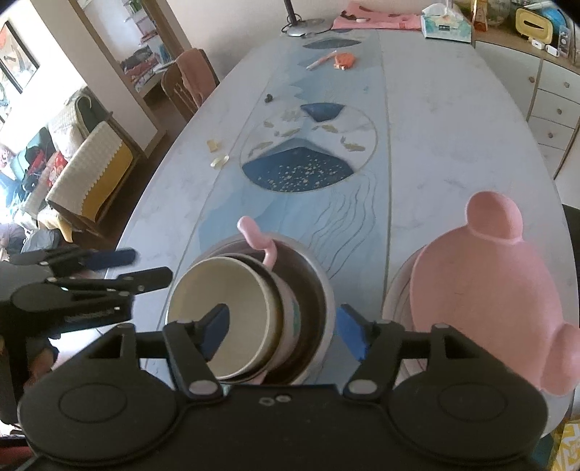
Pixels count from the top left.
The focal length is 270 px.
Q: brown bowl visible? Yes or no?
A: yes
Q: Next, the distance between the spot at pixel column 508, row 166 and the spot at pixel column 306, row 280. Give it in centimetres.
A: roughly 37.5 centimetres
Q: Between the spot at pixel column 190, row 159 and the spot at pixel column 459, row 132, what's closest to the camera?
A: the spot at pixel column 459, row 132
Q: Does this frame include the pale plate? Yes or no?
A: yes
